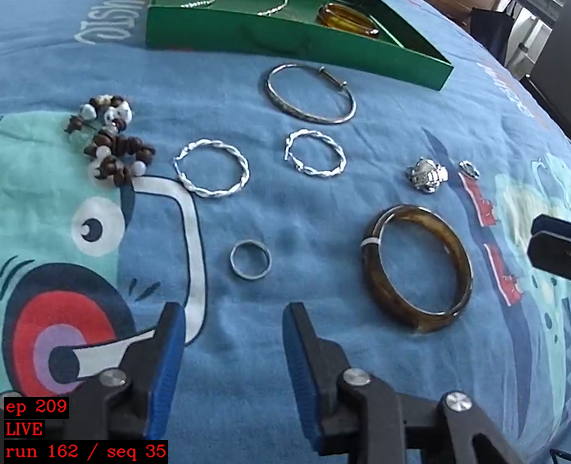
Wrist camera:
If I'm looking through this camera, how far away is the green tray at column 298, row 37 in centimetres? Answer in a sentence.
Along the camera's viewing axis, the green tray at column 298, row 37 is 25.4 cm out.
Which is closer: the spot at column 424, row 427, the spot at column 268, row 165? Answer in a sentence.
In the depth comparison of the spot at column 424, row 427 and the spot at column 268, row 165, the closer one is the spot at column 424, row 427.
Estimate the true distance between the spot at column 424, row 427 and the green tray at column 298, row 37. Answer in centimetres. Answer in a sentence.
The real-world distance between the spot at column 424, row 427 and the green tray at column 298, row 37 is approximately 27.5 cm.
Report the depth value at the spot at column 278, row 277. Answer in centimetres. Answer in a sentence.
From the lens, the spot at column 278, row 277 is about 16.8 cm away.
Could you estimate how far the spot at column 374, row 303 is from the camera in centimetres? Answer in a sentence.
Along the camera's viewing axis, the spot at column 374, row 303 is 17.3 cm out.
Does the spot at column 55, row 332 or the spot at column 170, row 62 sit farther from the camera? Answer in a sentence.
Of the spot at column 55, row 332 and the spot at column 170, row 62, the more distant from the viewpoint is the spot at column 170, row 62.
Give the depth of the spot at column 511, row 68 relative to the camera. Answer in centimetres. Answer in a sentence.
The camera depth at the spot at column 511, row 68 is 158.2 cm.
